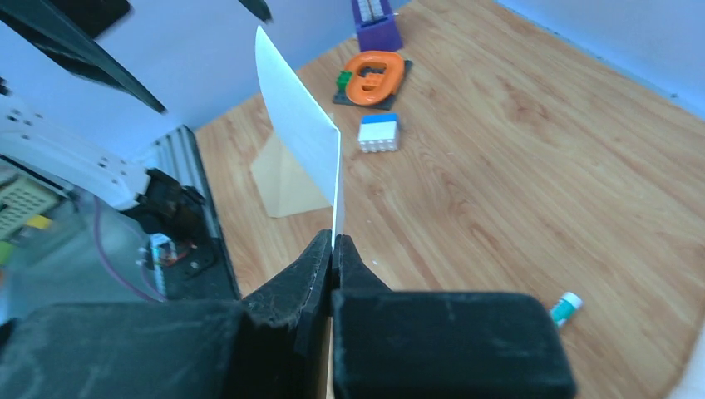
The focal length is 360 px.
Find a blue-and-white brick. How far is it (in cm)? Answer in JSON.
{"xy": [377, 137], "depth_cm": 61.0}
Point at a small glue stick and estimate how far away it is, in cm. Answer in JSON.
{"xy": [569, 303], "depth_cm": 41.1}
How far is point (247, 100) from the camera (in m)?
0.832
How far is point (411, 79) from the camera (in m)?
0.701
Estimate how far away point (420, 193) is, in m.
0.566
